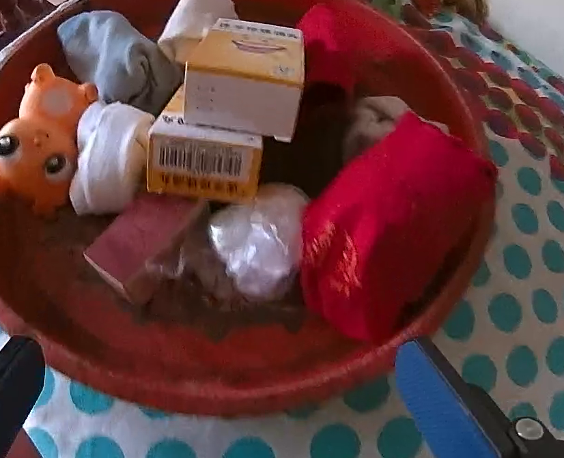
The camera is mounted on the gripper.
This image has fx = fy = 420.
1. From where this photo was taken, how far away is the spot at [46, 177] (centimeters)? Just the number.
21.0
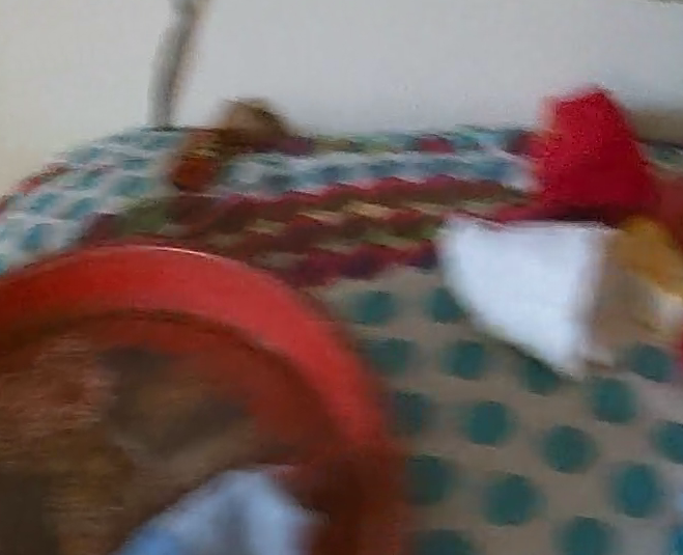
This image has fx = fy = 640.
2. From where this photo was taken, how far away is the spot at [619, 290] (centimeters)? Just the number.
25.7
